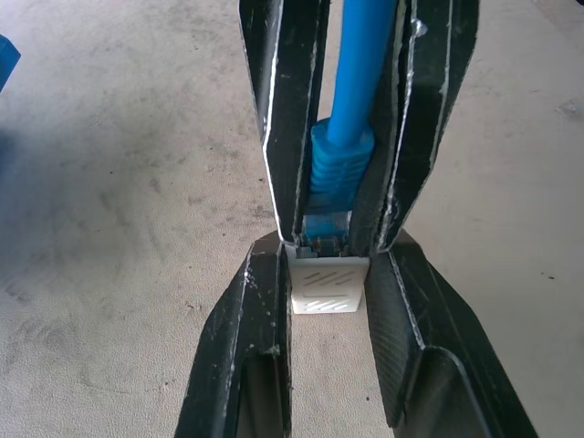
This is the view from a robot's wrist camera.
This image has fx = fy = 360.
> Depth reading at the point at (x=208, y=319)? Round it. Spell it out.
Seven centimetres.
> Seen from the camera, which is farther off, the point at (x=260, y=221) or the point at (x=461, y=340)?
The point at (x=260, y=221).
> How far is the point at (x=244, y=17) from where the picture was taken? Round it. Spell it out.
Six centimetres.
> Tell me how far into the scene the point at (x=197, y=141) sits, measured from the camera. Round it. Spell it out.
Fourteen centimetres.
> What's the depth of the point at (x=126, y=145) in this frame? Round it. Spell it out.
Fourteen centimetres.
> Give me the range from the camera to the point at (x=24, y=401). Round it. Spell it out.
Ten centimetres.
